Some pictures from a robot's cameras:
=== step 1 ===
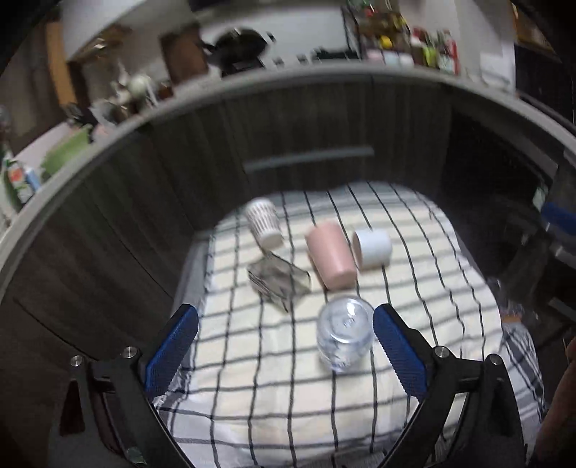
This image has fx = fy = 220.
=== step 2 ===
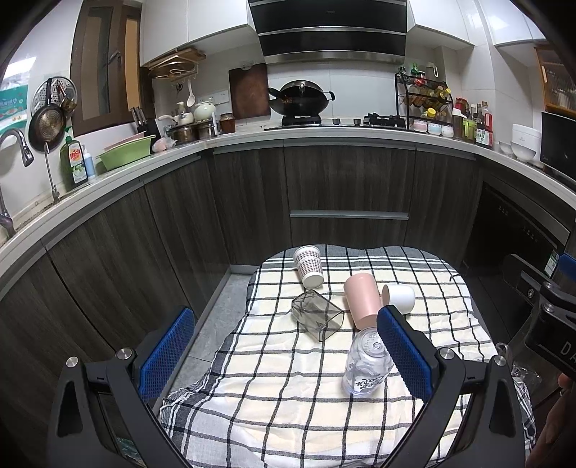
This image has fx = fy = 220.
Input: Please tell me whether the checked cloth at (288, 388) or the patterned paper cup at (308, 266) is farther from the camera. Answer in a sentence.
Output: In this photo, of the checked cloth at (288, 388) and the patterned paper cup at (308, 266), the more distant one is the patterned paper cup.
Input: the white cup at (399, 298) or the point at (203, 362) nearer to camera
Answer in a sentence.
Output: Between the white cup at (399, 298) and the point at (203, 362), the one closer to the camera is the white cup at (399, 298).
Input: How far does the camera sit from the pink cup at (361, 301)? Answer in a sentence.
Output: The distance from the camera to the pink cup at (361, 301) comes out to 40.6 centimeters.
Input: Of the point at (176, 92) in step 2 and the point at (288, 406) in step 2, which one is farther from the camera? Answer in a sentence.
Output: Between the point at (288, 406) in step 2 and the point at (176, 92) in step 2, the one lying at greater depth is the point at (176, 92) in step 2.
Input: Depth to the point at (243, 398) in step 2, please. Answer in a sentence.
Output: From the lens, the point at (243, 398) in step 2 is about 30.4 centimeters away.
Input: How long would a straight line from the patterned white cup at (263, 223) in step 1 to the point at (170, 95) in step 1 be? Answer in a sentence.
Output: A string stretched from the patterned white cup at (263, 223) in step 1 to the point at (170, 95) in step 1 would measure 117.5 centimeters.
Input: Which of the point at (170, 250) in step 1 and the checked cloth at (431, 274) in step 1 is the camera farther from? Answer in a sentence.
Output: Checking the point at (170, 250) in step 1 against the checked cloth at (431, 274) in step 1, the farther from the camera turns out to be the point at (170, 250) in step 1.
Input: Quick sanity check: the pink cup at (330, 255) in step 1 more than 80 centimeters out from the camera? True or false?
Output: false
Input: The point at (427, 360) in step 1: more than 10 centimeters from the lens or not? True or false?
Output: false
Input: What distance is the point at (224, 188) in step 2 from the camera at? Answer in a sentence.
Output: The range from the camera to the point at (224, 188) in step 2 is 105.2 centimeters.
